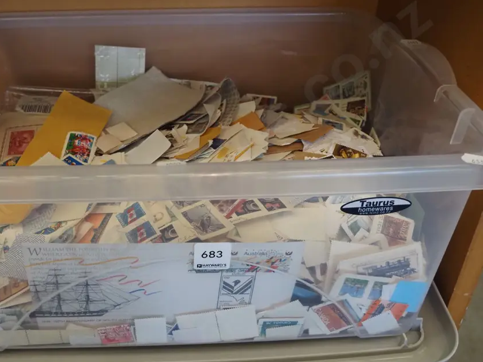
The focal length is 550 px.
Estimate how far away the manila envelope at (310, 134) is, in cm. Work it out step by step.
Endpoints: (291, 136), (333, 127)
True span ≈ 3.9 cm
Apparent span = √((333 - 291)² + (136 - 127)²) = 43 px
Depth = focal length · true span / apparent span = 550 · 3.9 / 43 = 49.9 cm
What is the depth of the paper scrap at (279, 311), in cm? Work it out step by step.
Endpoints: (256, 314), (307, 312)
True span ≈ 3.9 cm
Apparent span = √((307 - 256)² + (314 - 312)²) = 51 px
Depth = focal length · true span / apparent span = 550 · 3.9 / 51 = 42.1 cm
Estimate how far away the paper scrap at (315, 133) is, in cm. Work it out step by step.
Endpoints: (300, 139), (332, 126)
True span ≈ 3.1 cm
Apparent span = √((332 - 300)² + (139 - 126)²) = 35 px
Depth = focal length · true span / apparent span = 550 · 3.1 / 35 = 48.7 cm
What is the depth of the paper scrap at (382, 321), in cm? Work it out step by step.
Endpoints: (365, 330), (395, 318)
True span ≈ 2.6 cm
Apparent span = √((395 - 365)² + (330 - 318)²) = 32 px
Depth = focal length · true span / apparent span = 550 · 2.6 / 32 = 44.7 cm
